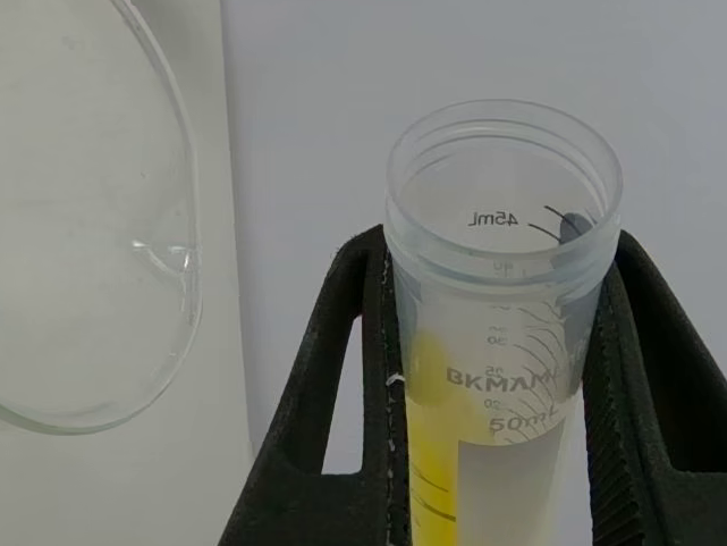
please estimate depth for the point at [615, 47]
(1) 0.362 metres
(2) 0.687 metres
1
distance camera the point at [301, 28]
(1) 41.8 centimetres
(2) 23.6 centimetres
1
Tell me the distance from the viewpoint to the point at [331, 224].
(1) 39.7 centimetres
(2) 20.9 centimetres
1
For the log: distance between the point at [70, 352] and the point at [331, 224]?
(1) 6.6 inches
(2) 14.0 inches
1
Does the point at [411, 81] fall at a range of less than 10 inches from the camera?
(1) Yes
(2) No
2
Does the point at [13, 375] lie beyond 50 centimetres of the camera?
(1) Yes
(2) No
2
